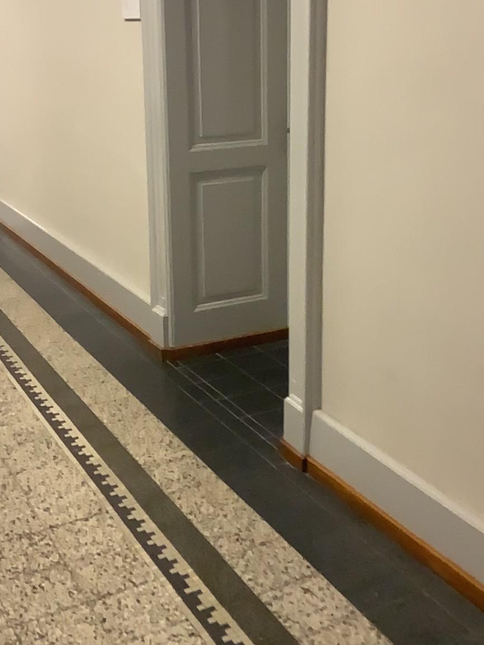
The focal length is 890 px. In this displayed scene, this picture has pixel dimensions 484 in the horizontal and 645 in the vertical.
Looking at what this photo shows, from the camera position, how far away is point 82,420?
11.4ft

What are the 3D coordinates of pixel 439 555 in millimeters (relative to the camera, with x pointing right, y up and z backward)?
(552, -643, -2542)

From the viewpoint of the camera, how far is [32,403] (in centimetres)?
363

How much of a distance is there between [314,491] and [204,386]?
3.26ft

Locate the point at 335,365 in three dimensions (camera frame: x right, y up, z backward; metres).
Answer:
(0.31, -0.14, -2.94)

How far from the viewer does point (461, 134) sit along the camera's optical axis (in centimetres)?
222

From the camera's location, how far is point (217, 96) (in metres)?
3.90

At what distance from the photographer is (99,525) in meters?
2.78

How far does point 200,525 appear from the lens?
2.78 meters

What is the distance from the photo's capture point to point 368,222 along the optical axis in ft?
8.67

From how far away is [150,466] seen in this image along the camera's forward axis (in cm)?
314

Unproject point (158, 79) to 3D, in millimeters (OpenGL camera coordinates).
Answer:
(-361, 1043, -3764)

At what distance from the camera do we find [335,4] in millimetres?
2599

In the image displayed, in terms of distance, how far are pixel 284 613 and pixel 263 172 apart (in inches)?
89.7

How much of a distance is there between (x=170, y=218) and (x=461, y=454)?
195 cm
